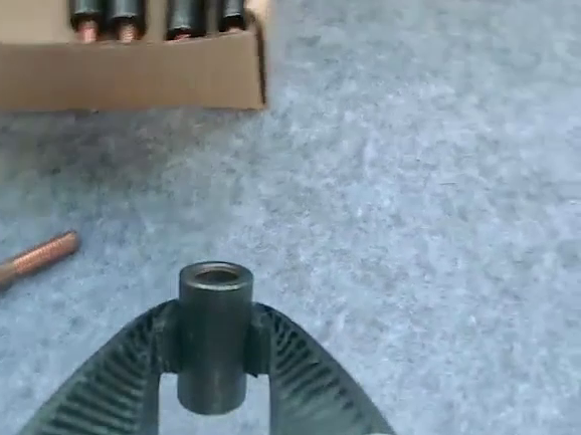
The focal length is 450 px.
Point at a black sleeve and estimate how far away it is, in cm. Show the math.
Position in the image: (215, 292)
Opposite edges: (215, 261), (215, 414)
Size in pixels = 414 − 261 = 153 px
Actual size ≈ 4.0 cm
Depth = focal length × actual size ÷ size in pixels = 450 × 4.0 ÷ 153 = 11.8 cm
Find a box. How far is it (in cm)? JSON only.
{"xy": [100, 78], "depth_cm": 17.8}
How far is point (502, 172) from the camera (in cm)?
18.7
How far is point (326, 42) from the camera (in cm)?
20.3
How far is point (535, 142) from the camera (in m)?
0.188
